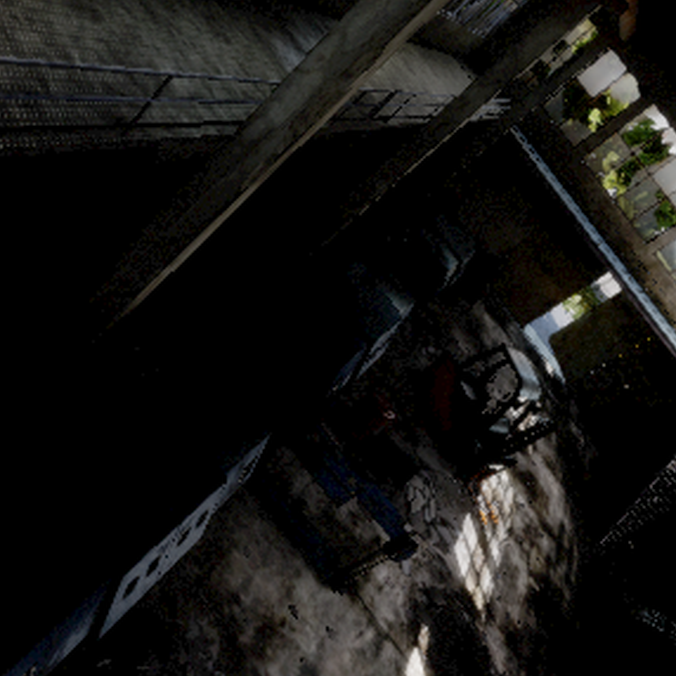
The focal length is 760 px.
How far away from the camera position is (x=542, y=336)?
34.0 m

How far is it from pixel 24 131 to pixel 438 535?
12478 mm

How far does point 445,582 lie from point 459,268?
9.79m

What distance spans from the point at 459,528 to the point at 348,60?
11436 mm

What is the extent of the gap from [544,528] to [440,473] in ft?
15.1

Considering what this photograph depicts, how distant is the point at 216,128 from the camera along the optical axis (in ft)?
25.3

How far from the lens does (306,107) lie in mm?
7555

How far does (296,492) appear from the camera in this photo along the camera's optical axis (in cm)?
1242

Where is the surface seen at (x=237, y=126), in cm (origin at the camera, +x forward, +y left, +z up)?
(818, 111, 219)

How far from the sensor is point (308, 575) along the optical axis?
1137cm

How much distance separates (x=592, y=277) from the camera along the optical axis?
95.9 feet

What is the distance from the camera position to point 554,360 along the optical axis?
109 ft

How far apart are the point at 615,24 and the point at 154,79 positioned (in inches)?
697

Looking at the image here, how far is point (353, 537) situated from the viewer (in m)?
12.9

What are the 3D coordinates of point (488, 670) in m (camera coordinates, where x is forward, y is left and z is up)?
(13.64, -2.64, -6.05)

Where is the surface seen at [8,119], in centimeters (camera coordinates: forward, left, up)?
(503, 225, 147)

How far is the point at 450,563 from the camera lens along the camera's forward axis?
1508cm
